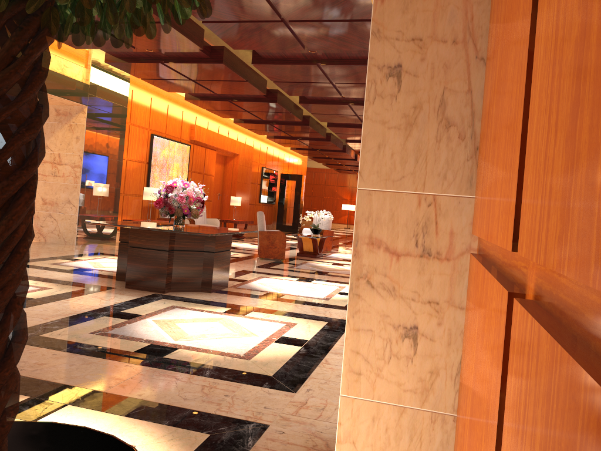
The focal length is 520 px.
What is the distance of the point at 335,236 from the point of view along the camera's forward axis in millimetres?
21644

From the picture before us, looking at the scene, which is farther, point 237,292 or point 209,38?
point 209,38

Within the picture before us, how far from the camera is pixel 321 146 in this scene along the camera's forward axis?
59.5ft

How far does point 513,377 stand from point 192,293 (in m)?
5.82

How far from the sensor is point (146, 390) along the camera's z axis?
2.99 metres

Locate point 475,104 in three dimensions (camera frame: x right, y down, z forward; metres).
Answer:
(0.48, -0.27, 1.43)

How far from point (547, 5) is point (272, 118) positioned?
1272 centimetres

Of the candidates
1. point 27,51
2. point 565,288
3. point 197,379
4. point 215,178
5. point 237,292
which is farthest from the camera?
point 215,178

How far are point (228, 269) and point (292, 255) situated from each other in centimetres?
520

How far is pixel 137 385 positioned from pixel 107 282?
12.0 ft

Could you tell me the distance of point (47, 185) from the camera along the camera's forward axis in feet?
34.1

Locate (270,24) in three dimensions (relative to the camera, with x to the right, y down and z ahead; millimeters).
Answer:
(-364, -2166, 6271)

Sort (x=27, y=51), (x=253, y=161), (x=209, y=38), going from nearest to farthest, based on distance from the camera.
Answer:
(x=27, y=51)
(x=209, y=38)
(x=253, y=161)

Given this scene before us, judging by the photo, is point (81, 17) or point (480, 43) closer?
point (81, 17)

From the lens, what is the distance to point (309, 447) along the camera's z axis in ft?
8.03

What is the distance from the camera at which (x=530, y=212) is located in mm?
538

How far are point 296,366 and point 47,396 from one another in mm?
1598

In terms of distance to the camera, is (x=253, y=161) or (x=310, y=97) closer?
(x=310, y=97)

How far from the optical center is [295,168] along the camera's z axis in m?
25.3

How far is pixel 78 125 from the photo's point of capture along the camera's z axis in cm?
1024

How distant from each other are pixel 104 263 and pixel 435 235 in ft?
24.3

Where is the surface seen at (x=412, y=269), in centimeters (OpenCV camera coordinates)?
(31, 18, 146)

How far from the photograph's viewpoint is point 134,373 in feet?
10.7
